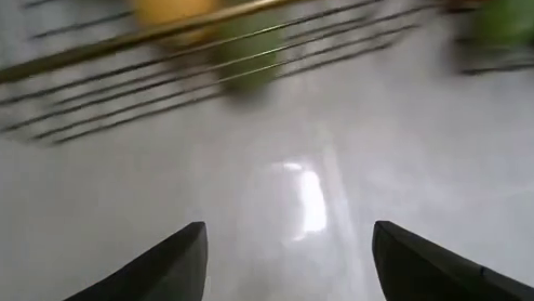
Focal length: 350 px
(1) What is the fingertip distance to the cucumber @ (531, 7)?
[1] 0.242 metres [2] 0.400 metres
Solution: 1
